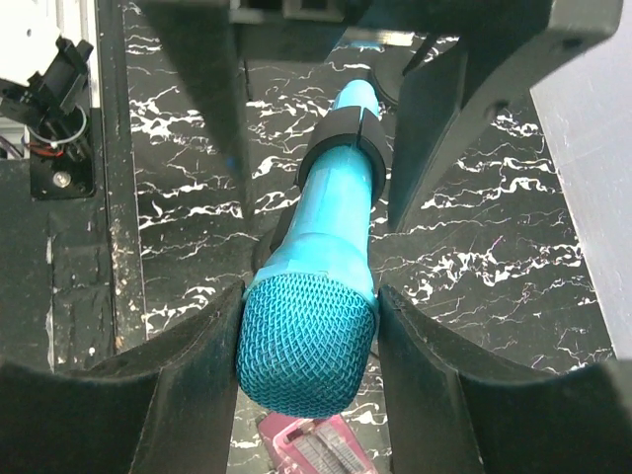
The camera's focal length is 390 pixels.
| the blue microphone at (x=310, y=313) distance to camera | 0.12 meters |
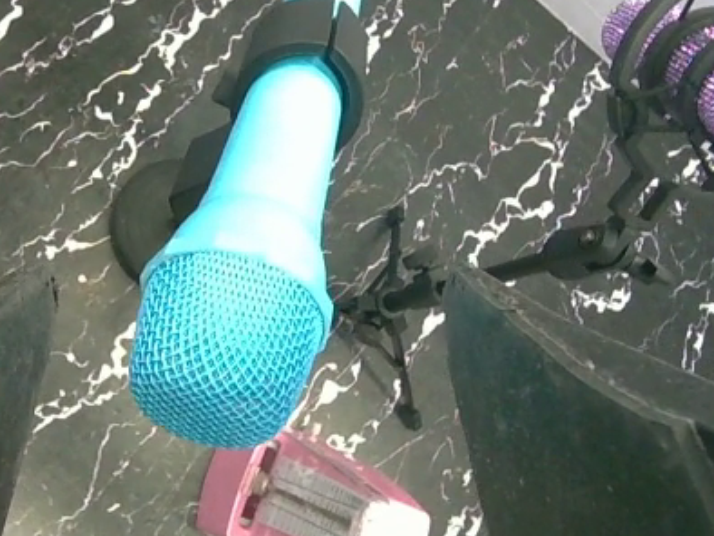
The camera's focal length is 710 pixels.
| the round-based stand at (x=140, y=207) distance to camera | 0.55 meters |
